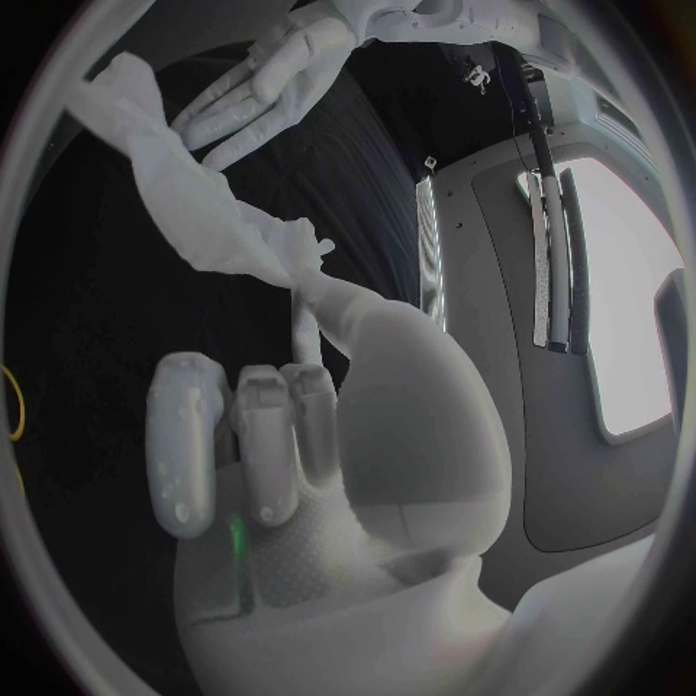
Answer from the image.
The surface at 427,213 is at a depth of 2007 mm.
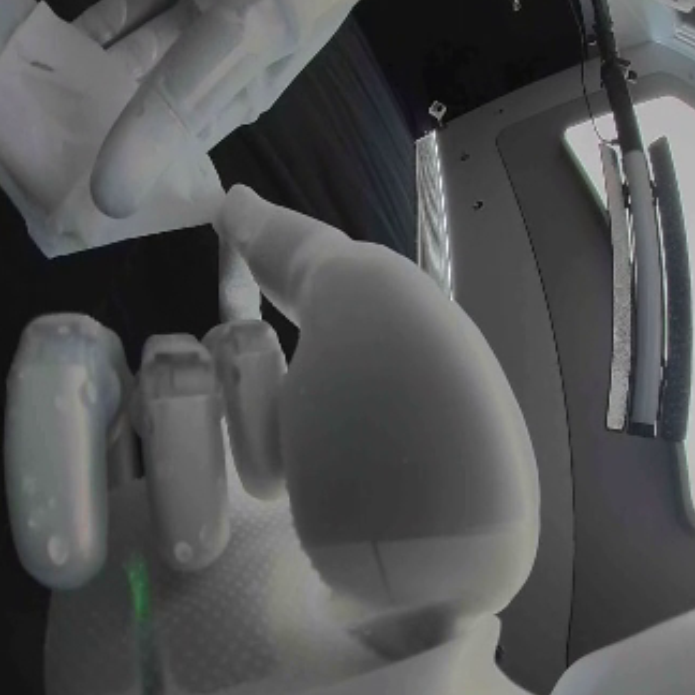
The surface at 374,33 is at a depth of 1928 mm.
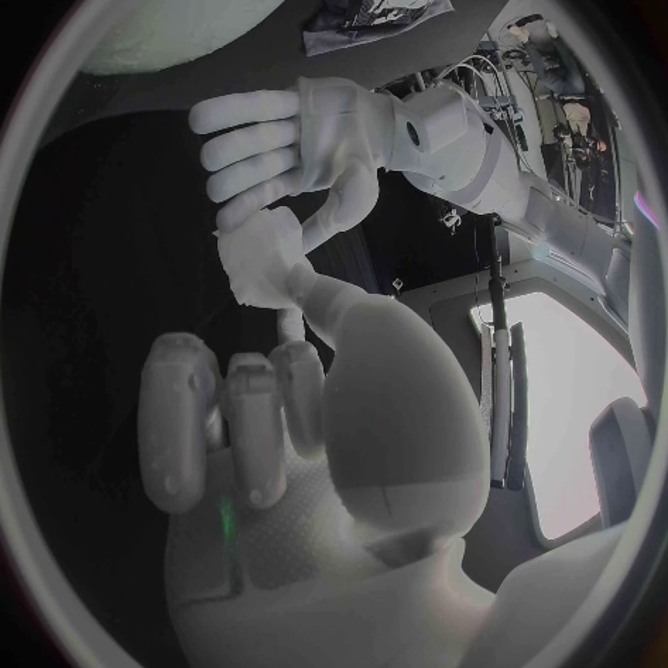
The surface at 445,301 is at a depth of 2251 mm.
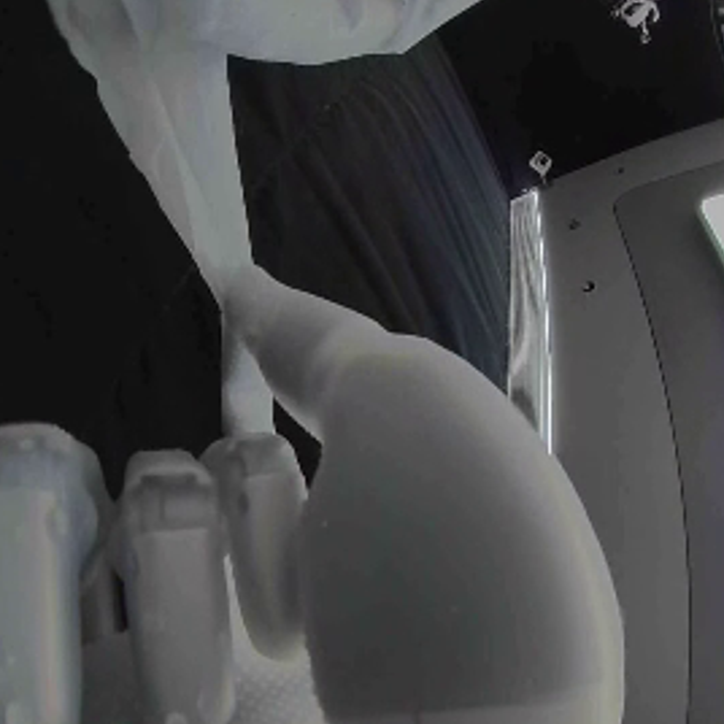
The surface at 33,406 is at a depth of 305 mm.
